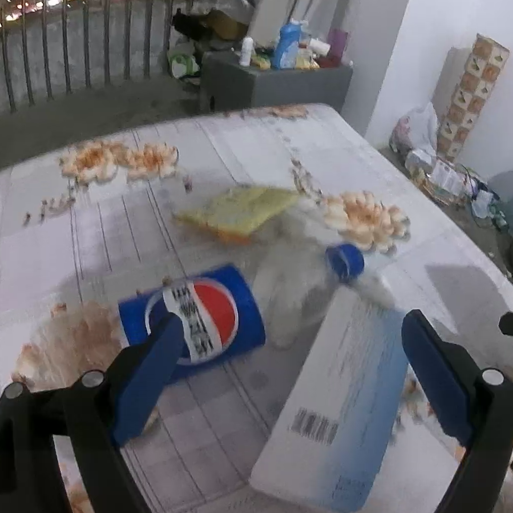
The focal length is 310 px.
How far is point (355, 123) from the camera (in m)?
1.468
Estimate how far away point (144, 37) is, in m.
1.690
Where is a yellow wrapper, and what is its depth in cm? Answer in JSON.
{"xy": [242, 209], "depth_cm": 26.7}
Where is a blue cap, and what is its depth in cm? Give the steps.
Location: (344, 262)
Opposite edges: (336, 245), (357, 278)
Span in the image = √((357 - 336)² + (278 - 245)²) = 39 px
Physical span ≈ 3.1 cm
Distance from the camera = focal length · physical span / span in the image = 310 · 3.1 / 39 = 24.6 cm
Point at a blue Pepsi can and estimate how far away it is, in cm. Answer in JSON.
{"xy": [197, 317], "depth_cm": 16.0}
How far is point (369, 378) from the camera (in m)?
0.187
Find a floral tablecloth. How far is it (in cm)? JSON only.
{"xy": [40, 226], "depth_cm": 24.8}
